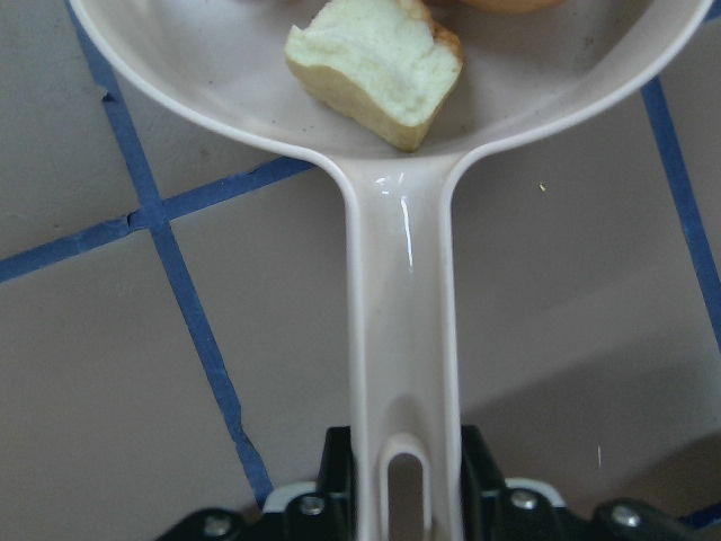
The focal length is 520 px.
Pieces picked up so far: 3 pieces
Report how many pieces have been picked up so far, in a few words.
3 pieces

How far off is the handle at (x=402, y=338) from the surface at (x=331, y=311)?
About 10.5 centimeters.

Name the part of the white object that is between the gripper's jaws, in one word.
Handle

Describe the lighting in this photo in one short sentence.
The lighting is dim and soft, with some shadows on the floor.

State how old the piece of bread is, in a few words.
Can't tell from the photo.

